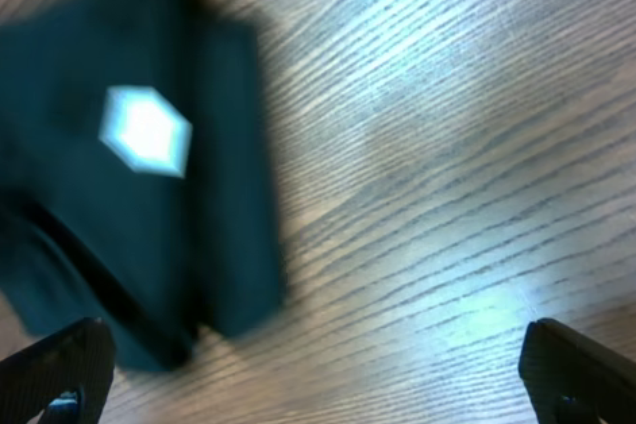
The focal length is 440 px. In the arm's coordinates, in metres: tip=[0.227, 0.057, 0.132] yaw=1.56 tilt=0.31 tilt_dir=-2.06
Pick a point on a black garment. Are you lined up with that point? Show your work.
Black garment: at (142, 250)
Where the gripper would land: (395, 174)
Offset right in the image ≈ -0.155 m
Offset up in the image ≈ -0.062 m
Image right, in the arm's axes = (cos(yaw), sin(yaw)) = (cos(1.56), sin(1.56)) = (0.011, 1.000)
Image up, in the arm's axes = (-sin(yaw), cos(yaw)) = (-1.000, 0.011)
Move = offset right * image right + offset up * image up = -0.155 * (0.011, 1.000) + (-0.062) * (-1.000, 0.011) = (0.060, -0.156) m
Target = tip + move = (0.227, 0.057) + (0.060, -0.156) = (0.287, -0.099) m
Length of the move = sqrt(0.060^2 + (-0.156)^2) = 0.167 m
Lined up (within 0.02 m)? 0.167 >= 0.02, so no
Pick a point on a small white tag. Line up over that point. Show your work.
Small white tag: at (146, 133)
Where the gripper would land: (395, 174)
Offset right in the image ≈ -0.145 m
Offset up in the image ≈ 0.014 m
Image right, in the arm's axes = (cos(yaw), sin(yaw)) = (cos(1.56), sin(1.56)) = (0.011, 1.000)
Image up, in the arm's axes = (-sin(yaw), cos(yaw)) = (-1.000, 0.011)
Move = offset right * image right + offset up * image up = -0.145 * (0.011, 1.000) + 0.014 * (-1.000, 0.011) = (-0.016, -0.145) m
Target = tip + move = (0.227, 0.057) + (-0.016, -0.145) = (0.211, -0.088) m
Length of the move = sqrt((-0.016)^2 + (-0.145)^2) = 0.146 m
Lined up already (within 0.02 m)? 0.146 >= 0.02, so no
